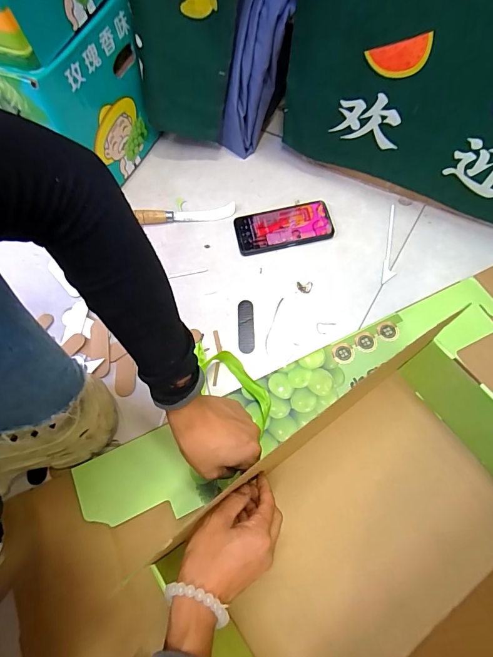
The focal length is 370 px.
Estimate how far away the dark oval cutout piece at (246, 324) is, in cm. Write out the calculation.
Edges: (246, 300), (247, 354)
Physical size across the line of sight ≈ 8.6 cm
Apparent size = √((247 − 246)² + (354 − 300)²) = 54 px
Depth = focal length × physical size / apparent size = 370 × 8.6 / 54 = 58.9 cm
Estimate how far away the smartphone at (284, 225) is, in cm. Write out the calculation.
Edges: (236, 237), (330, 217)
Physical size across the line of sight ≈ 16.8 cm
Apparent size = √((330 − 236)² + (237 − 217)²) = 96 px
Depth = focal length × physical size / apparent size = 370 × 16.8 / 96 = 64.8 cm
